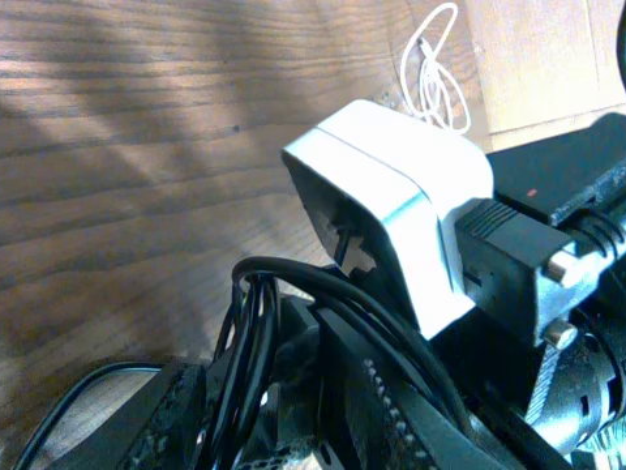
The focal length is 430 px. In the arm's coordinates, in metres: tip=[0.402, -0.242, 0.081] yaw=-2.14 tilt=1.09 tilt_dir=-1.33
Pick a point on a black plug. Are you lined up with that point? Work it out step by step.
Black plug: pixel (511, 255)
Going straight down, the gripper lands at: (271, 385)
Gap right in the picture ≈ 0.012 m
Gap up in the picture ≈ 0.026 m
Picture right, in the arm's axes = (cos(yaw), sin(yaw)) = (cos(-2.14), sin(-2.14)) = (-0.539, -0.842)
Picture up, in the arm's axes = (-sin(yaw), cos(yaw)) = (0.842, -0.539)
Move = gap right · picture right + gap up · picture up = 0.012 · (-0.539, -0.842) + 0.026 · (0.842, -0.539) = (0.015, -0.024) m
New position = tip + move = (0.402, -0.242) + (0.015, -0.024) = (0.417, -0.266) m
Length of the move = √(0.015² + (-0.024)²) = 0.028 m
Lined up (within 0.02 m)? 0.028 ≥ 0.02, so no
